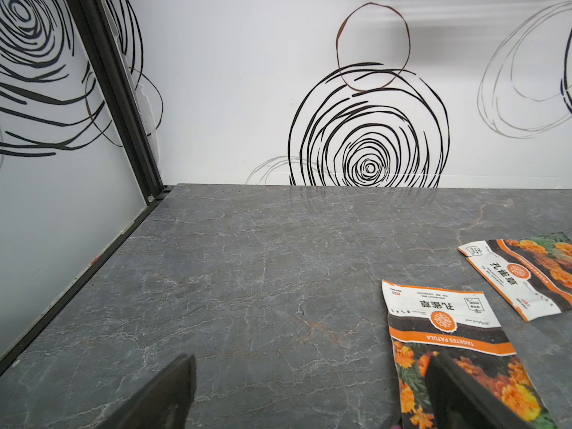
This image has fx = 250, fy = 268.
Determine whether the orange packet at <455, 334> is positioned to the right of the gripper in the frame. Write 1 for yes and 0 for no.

1

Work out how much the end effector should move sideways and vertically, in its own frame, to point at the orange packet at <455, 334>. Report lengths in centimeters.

You'd move 13.8 centimeters to the right and 11.0 centimeters down.

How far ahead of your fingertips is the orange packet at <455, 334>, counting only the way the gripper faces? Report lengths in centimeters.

10.4 centimeters along the approach axis.

